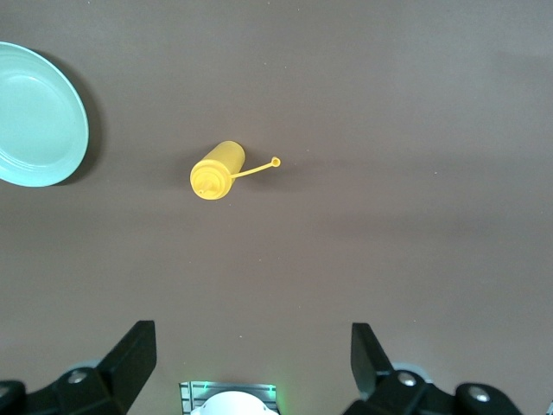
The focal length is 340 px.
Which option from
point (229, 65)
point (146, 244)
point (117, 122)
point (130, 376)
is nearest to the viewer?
point (130, 376)

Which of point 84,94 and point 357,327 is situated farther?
point 84,94

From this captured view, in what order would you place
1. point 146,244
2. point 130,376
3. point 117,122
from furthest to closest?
point 146,244 → point 117,122 → point 130,376

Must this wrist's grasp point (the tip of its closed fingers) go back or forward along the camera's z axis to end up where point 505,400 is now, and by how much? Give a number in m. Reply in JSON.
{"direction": "back", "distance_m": 0.070}

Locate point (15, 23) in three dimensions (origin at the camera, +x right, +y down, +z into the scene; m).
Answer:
(-0.357, -0.251, 0.450)

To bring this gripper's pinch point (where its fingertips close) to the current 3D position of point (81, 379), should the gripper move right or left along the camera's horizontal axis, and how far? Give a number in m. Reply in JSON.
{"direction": "left", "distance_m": 0.051}

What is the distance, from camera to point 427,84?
1.534 feet

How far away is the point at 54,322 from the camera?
0.63m

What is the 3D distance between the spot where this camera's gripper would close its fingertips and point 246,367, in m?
0.56

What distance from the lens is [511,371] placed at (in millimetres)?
653

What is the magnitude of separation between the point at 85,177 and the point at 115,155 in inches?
2.54

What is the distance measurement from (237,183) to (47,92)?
299 mm

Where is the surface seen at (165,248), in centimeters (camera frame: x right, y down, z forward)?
(-19.3, 6.7, 56.8)

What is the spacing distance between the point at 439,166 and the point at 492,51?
16.7 cm

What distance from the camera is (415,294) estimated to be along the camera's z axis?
0.59m

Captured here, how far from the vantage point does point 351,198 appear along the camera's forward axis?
529 millimetres

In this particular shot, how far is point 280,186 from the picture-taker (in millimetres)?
523

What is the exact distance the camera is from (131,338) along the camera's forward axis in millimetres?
131

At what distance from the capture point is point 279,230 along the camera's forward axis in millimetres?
551

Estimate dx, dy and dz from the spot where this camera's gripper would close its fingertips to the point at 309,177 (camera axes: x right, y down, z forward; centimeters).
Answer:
(5.9, -10.8, 35.3)

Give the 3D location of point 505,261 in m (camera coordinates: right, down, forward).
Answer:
(0.387, 0.090, 0.566)

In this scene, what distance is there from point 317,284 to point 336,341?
0.14m

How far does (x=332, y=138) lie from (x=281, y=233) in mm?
173

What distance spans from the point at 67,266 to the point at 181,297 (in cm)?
20.5

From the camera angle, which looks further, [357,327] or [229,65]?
[229,65]

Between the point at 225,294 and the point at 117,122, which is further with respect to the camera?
the point at 225,294

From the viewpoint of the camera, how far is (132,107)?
0.49 metres
